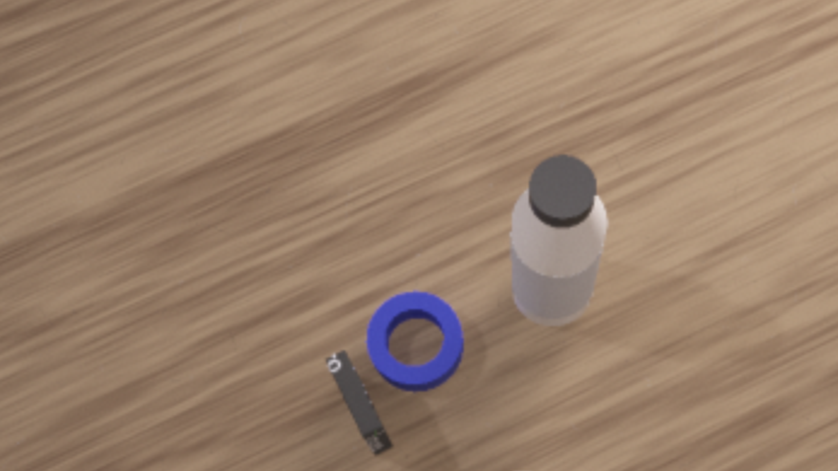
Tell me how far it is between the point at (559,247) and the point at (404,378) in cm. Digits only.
13.1
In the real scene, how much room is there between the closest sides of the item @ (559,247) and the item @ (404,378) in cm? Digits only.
3.4
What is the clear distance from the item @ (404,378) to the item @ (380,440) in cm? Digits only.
1.0
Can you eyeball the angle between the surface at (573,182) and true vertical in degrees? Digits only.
90
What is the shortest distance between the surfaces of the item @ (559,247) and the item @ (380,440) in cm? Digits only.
9.5
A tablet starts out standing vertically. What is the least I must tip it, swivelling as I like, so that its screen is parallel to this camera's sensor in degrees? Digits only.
69
